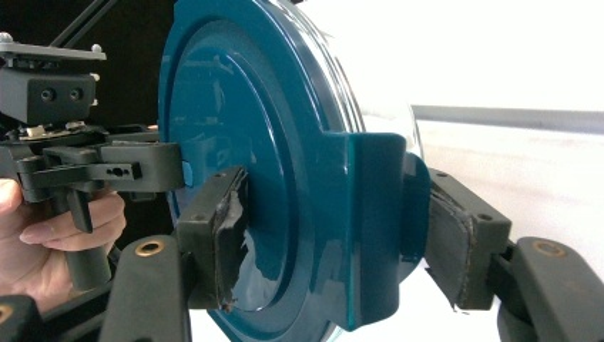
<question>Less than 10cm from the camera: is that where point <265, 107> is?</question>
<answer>yes</answer>
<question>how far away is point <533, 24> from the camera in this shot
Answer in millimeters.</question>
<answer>376mm</answer>
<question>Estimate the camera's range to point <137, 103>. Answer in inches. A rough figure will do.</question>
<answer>43in</answer>
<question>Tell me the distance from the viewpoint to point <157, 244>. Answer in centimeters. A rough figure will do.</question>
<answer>6cm</answer>
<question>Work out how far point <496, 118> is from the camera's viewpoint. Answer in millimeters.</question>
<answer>341mm</answer>
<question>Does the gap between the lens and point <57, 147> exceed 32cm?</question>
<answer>no</answer>
